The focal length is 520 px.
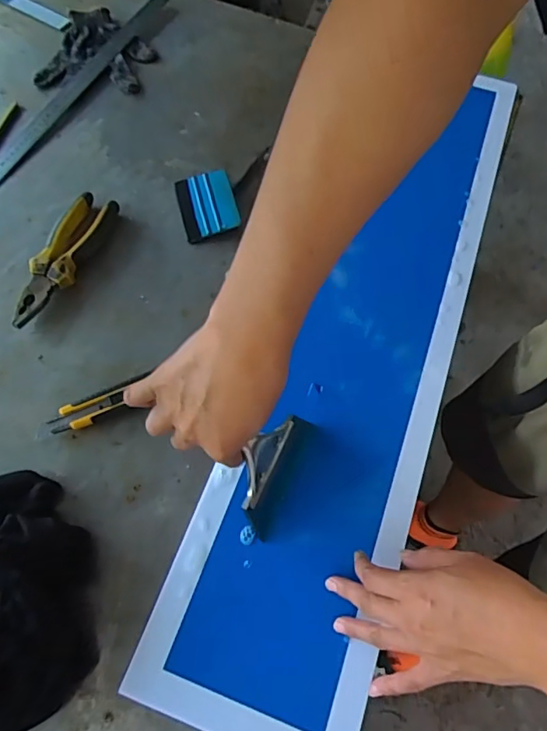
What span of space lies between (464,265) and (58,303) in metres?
0.48

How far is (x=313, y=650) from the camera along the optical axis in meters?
0.46

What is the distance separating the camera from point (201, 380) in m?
0.35

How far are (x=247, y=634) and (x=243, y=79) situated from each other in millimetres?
720

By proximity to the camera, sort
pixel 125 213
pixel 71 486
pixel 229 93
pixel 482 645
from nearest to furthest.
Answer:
pixel 482 645 < pixel 71 486 < pixel 125 213 < pixel 229 93

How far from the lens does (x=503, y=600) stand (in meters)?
0.36

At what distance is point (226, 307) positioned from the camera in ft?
1.06

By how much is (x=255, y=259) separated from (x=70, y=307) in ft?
1.19

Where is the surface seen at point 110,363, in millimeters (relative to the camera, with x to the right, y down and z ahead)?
(-180, -3, 570)

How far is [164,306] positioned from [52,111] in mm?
350

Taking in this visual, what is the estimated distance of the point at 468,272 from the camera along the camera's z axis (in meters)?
0.63

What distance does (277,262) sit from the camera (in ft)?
0.99

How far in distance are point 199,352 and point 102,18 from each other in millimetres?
700

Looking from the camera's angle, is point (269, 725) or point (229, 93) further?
point (229, 93)

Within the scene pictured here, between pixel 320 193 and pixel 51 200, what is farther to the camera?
pixel 51 200

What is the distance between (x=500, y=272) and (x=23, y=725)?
60.34 inches

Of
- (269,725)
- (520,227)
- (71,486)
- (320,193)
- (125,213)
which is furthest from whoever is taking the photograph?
(520,227)

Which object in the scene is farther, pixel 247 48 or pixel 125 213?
pixel 247 48

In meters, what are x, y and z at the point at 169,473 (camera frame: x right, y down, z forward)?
(-0.105, 0.109, 0.522)

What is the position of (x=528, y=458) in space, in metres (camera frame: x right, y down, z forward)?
(0.286, 0.105, 0.579)

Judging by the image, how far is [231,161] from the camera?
689 mm

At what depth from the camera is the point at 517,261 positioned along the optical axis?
1.57 meters

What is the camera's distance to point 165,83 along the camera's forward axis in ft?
2.48
